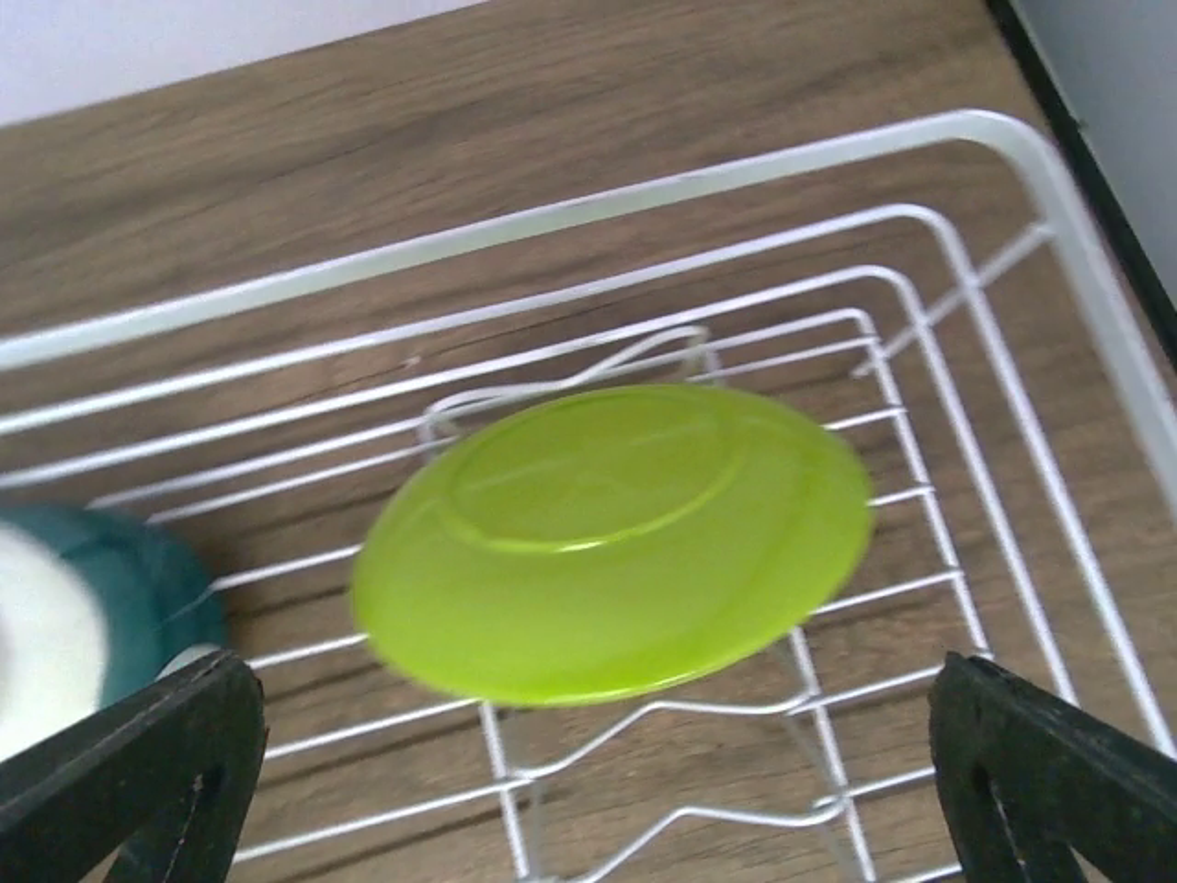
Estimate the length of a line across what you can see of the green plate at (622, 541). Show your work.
Real size ≈ 14.0 cm
Edges: (352, 595), (868, 492)
Apparent size = sqrt((868 - 352)^2 + (595 - 492)^2) = 526 px
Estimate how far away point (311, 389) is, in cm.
29.6
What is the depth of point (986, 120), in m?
0.19
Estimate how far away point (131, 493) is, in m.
0.29
